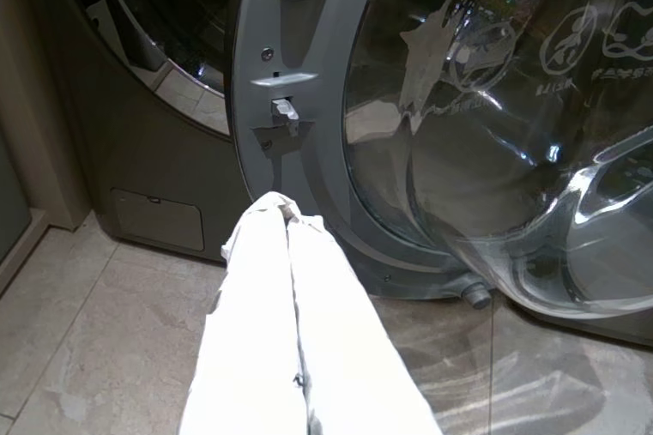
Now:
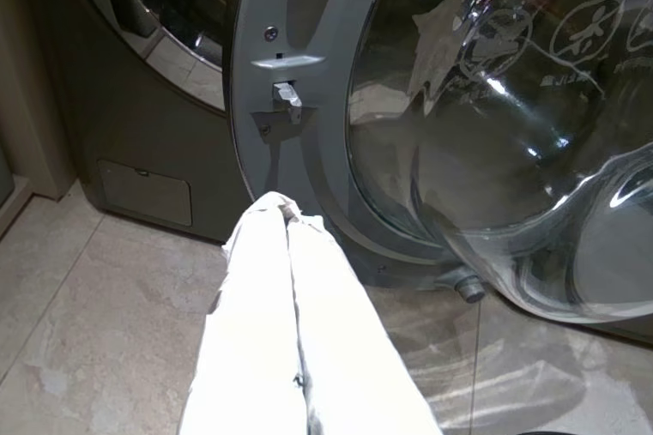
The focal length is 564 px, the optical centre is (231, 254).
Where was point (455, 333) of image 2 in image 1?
[469, 346]
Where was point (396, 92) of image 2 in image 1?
[388, 105]
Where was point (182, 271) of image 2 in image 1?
[196, 295]
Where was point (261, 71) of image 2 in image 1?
[259, 89]
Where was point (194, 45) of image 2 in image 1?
[198, 73]
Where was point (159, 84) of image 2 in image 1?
[167, 114]
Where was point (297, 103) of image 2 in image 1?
[294, 116]
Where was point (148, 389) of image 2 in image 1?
[166, 412]
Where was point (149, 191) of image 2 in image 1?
[162, 218]
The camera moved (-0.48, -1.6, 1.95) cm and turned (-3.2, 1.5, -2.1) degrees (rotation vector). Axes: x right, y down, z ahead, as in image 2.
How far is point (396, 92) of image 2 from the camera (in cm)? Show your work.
In image 1: (388, 105)
Lens distortion: small
Corrected for the turn = (388, 105) rotated by (3.2, -1.5, 2.1) degrees = (381, 78)
Shift in x = 381 - 396 = -15 px
Pixels from centre = 381 - 231 = 150 px
Depth = (focal length * move right - pixels from centre * move ahead) / shift = (564 * (-0.48) - 150 * 1.95) / (-15) = (-270.72 - 292.5) / (-15) = -563.22 / (-15) = 37.5 cm
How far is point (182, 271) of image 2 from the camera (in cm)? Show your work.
In image 1: (196, 295)
Lens distortion: small
Corrected for the turn = (196, 295) rotated by (3.2, -1.5, 2.1) degrees = (180, 262)
Shift in y = 262 - 271 = -9 px, too small to triangulate
Depth by eye ~ 99.8 cm
